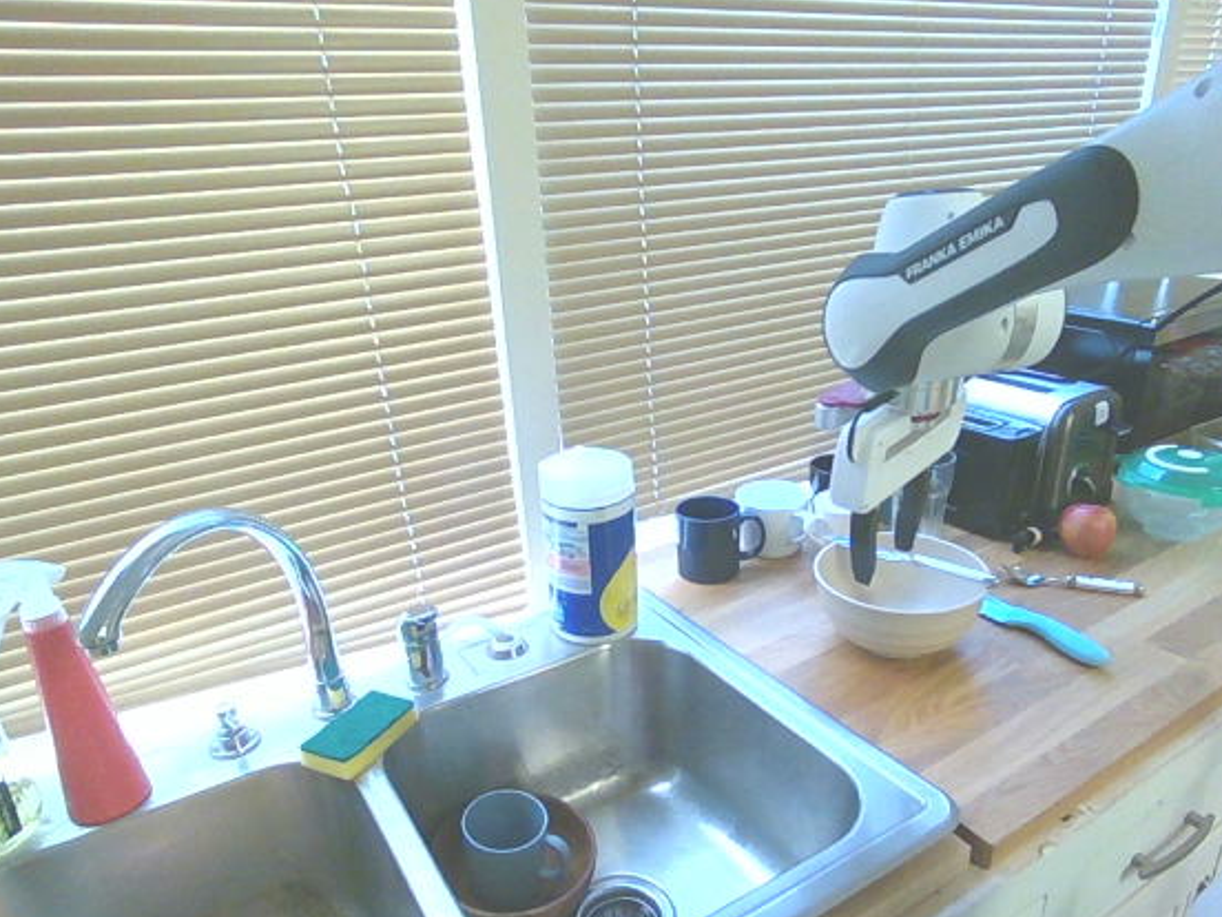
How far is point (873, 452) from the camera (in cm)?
73.6
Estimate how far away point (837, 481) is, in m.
0.759
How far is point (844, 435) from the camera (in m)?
0.746
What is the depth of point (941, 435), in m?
0.842
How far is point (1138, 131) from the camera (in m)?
0.453
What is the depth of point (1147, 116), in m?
0.455
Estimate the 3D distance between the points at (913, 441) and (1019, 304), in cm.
18.8
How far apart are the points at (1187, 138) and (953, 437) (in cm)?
45.1
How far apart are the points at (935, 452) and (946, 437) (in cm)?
2.4
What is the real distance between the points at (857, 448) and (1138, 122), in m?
0.327
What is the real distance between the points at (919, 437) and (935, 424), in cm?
3.6
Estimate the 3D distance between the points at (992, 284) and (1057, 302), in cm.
15.2
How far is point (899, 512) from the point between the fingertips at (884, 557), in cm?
5.2
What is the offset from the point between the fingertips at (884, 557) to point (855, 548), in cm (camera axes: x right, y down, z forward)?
-4.1, -1.0, -4.4
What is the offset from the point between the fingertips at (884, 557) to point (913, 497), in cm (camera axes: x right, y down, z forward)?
2.9, -6.0, 0.0
